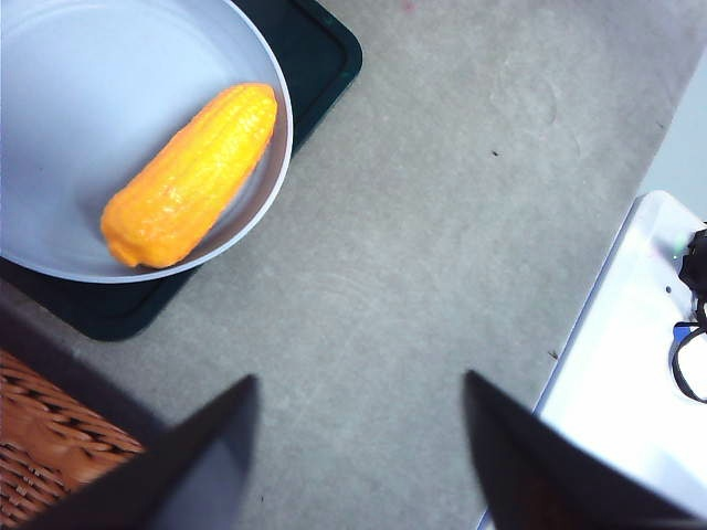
Question: The flat black tray at pixel (320, 44): still ahead of the fingertips after they advance 20cm in the direction they face? Return a boolean.
Answer: true

Question: If I want the fingers aimed exactly at the brown wicker basket at pixel (49, 441), how do I shift them without going forward (centimetres)? Round it.
Answer: 14cm left and 8cm down

Question: need to line the fingers up with the light-blue plate at pixel (88, 88), which way, left or right?
Answer: left

Question: on the wrist cam picture how far up or down is the flat black tray at pixel (320, 44) from where the fingers aim
(in centimetres) Round it.
Answer: 9cm up

